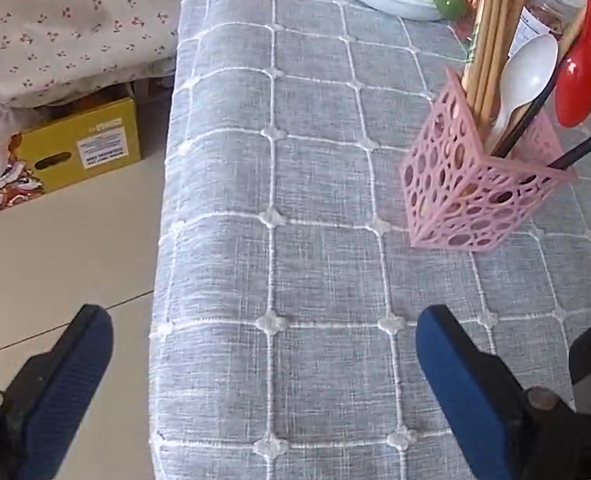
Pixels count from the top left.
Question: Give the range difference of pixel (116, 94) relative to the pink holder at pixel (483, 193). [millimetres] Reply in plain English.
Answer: The difference in camera distance, pixel (116, 94) minus the pink holder at pixel (483, 193), is 321 mm.

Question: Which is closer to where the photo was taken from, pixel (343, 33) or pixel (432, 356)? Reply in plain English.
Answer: Pixel (343, 33) and pixel (432, 356) differ in depth, and the closer of them is pixel (432, 356).

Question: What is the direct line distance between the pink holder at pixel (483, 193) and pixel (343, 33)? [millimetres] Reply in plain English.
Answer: The 3D distance between the pink holder at pixel (483, 193) and pixel (343, 33) comes to 246 mm.

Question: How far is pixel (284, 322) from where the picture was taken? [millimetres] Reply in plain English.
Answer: Pixel (284, 322) is at a depth of 242 mm.

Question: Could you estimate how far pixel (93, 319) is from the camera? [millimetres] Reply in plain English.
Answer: From the lens, pixel (93, 319) is about 97 mm away.

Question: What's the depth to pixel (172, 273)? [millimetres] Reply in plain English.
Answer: Pixel (172, 273) lies at roughly 265 mm from the camera.

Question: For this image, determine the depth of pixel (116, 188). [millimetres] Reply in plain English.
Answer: The range from the camera to pixel (116, 188) is 617 mm.

